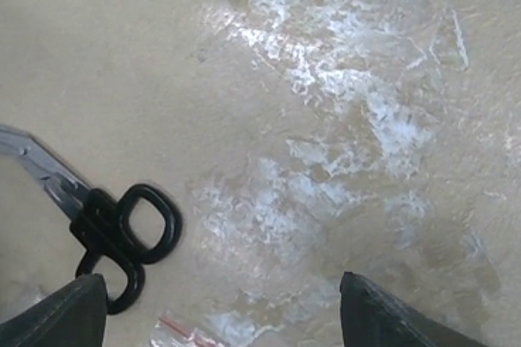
The remaining forward travel before the fingers are even with the small scissors is 7.9 centimetres.
The side offset from the fingertips to the small scissors works out to 5.4 centimetres left.
